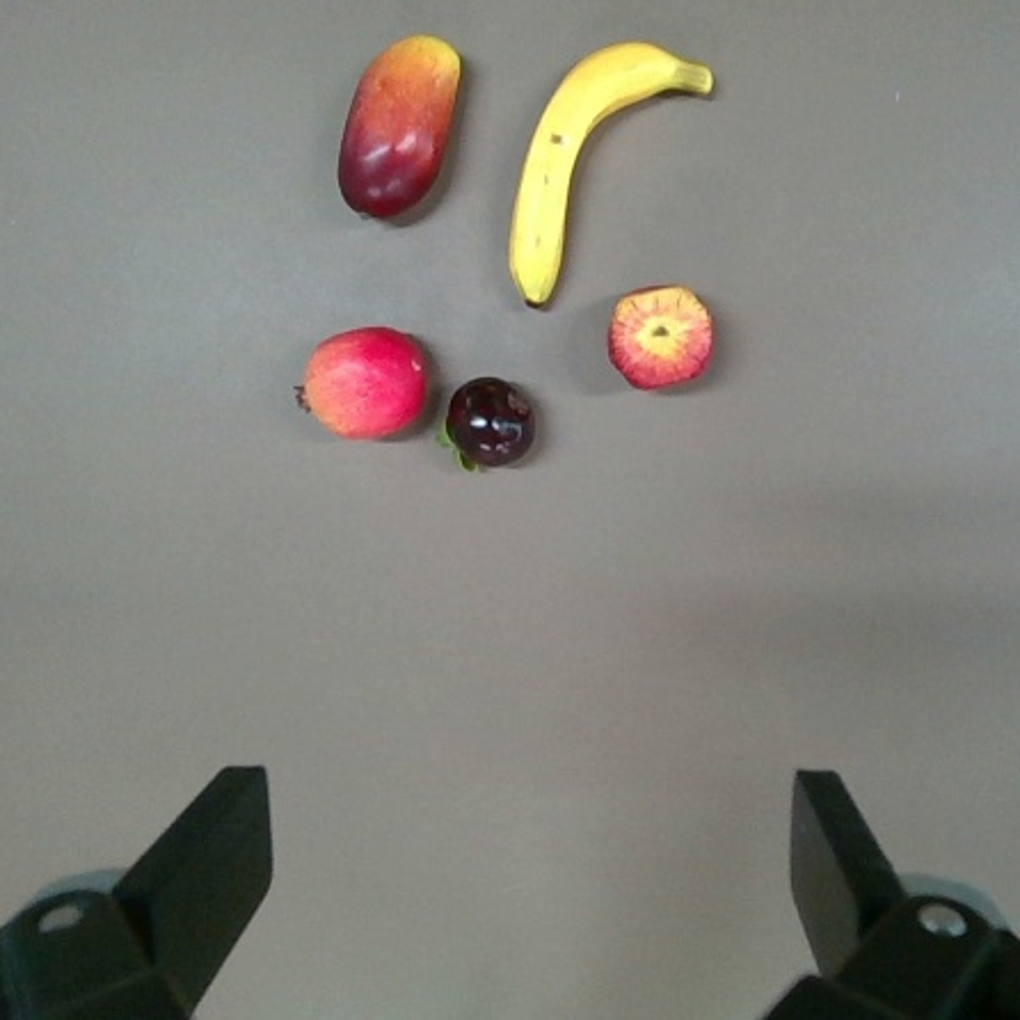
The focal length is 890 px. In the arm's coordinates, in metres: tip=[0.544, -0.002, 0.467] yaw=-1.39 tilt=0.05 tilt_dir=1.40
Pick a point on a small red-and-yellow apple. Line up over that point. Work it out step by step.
Small red-and-yellow apple: at (662, 323)
Going straight down, the gripper lands at: (604, 520)
Error right in the picture ≈ 0.041 m
Error up in the picture ≈ 0.133 m
Picture right, in the arm's axes = (cos(yaw), sin(yaw)) = (cos(-1.39), sin(-1.39)) = (0.180, -0.984)
Picture up, in the arm's axes = (-sin(yaw), cos(yaw)) = (0.984, 0.180)
Move = error right * picture right + error up * picture up = 0.041 * (0.180, -0.984) + 0.133 * (0.984, 0.180) = (0.138, -0.016) m
Goal = tip + move = (0.544, -0.002) + (0.138, -0.016) = (0.682, -0.018) m
Distance to move = sqrt(0.138^2 + (-0.016)^2) = 0.139 m
Lined up to begin with (within 0.02 m)? 0.139 >= 0.02, so no
